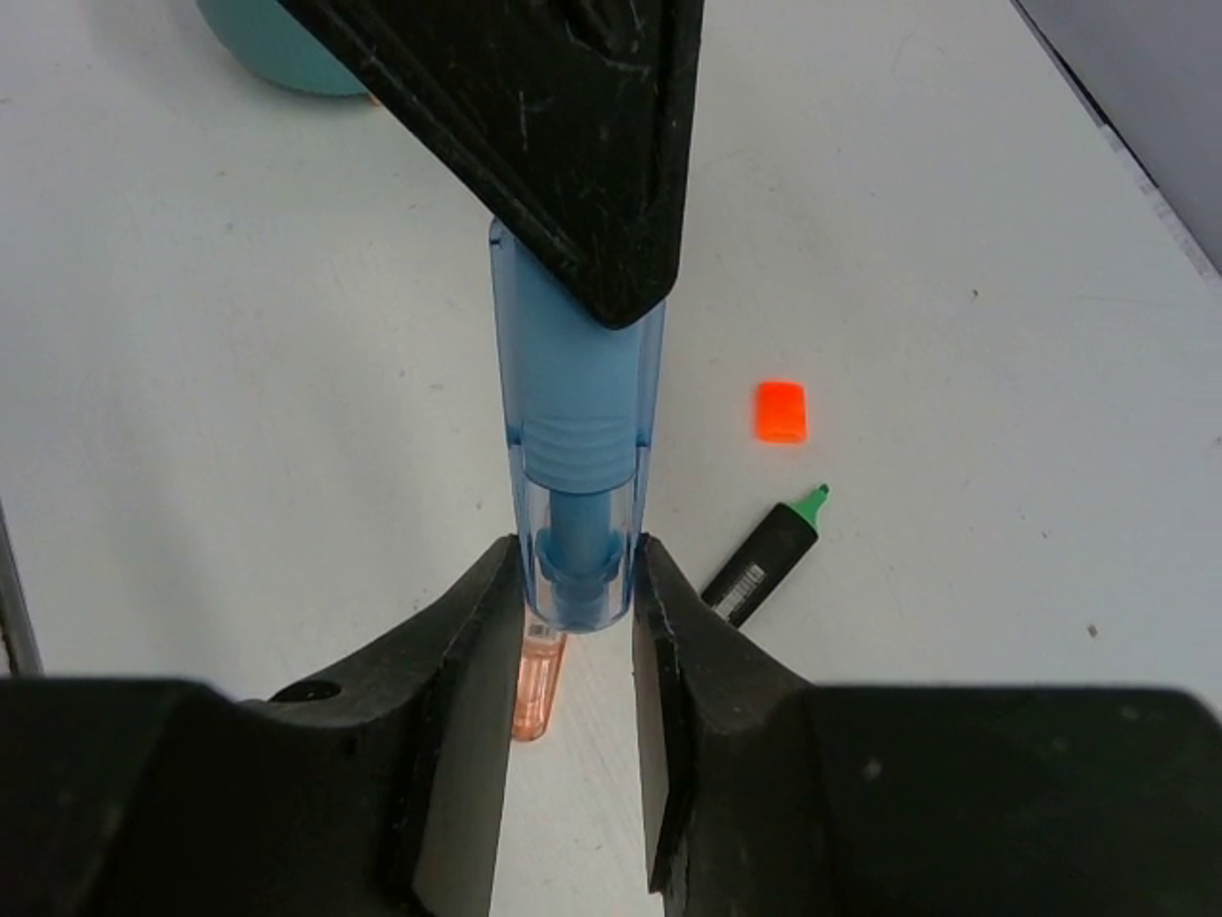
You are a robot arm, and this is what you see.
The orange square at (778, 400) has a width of 2.6 centimeters.
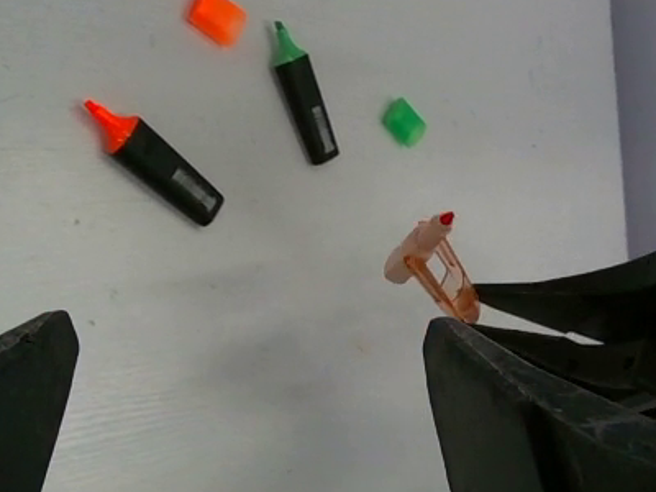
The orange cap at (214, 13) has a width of 3.4 centimeters.
